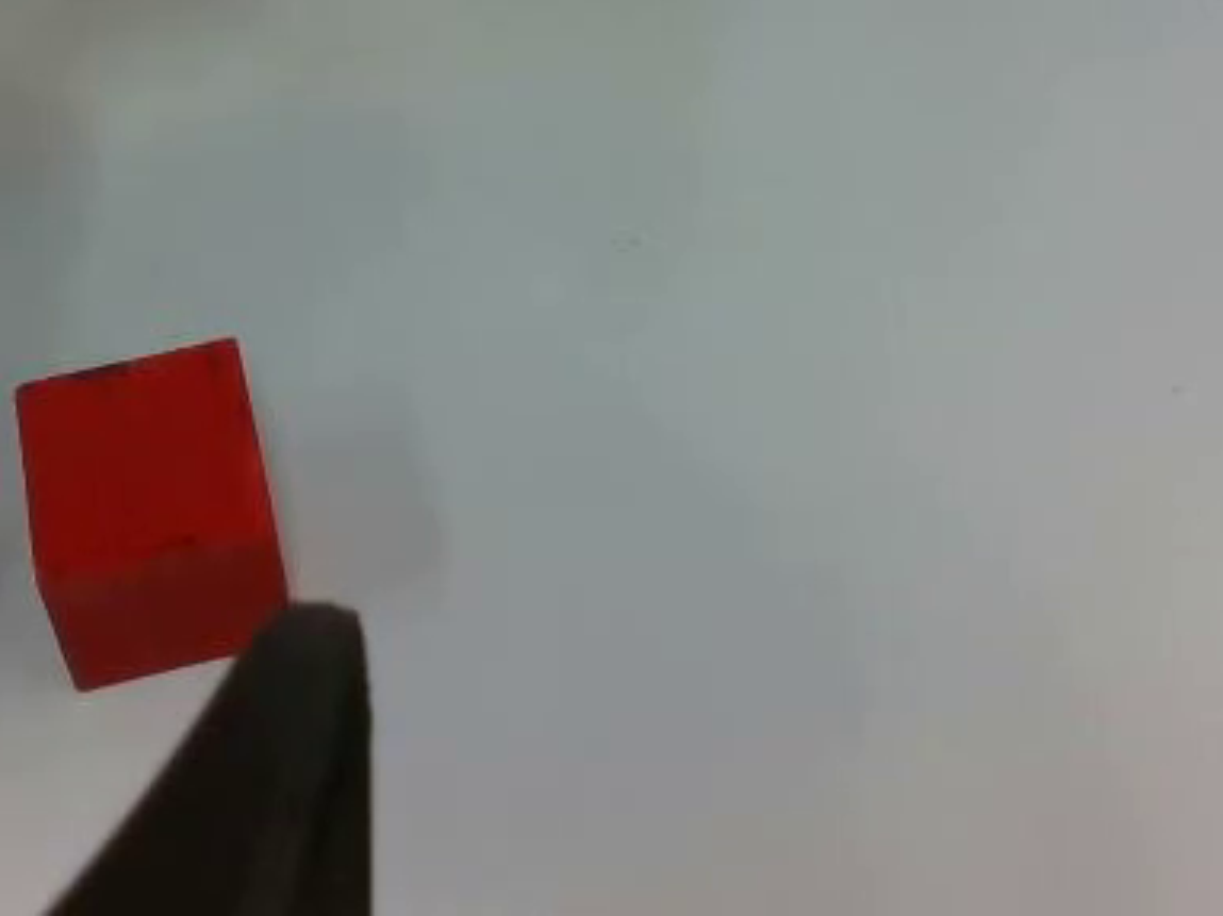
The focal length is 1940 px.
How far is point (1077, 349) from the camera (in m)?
0.468
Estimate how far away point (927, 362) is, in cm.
46.7
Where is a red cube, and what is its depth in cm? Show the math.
Location: (154, 540)
Opposite edges: (115, 364), (182, 666)
Apparent size = sqrt((182 - 115)^2 + (666 - 364)^2) = 309 px
Actual size ≈ 6.7 cm
Distance = focal length * actual size / apparent size = 1940 * 6.7 / 309 = 42.1 cm
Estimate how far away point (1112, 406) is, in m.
0.457
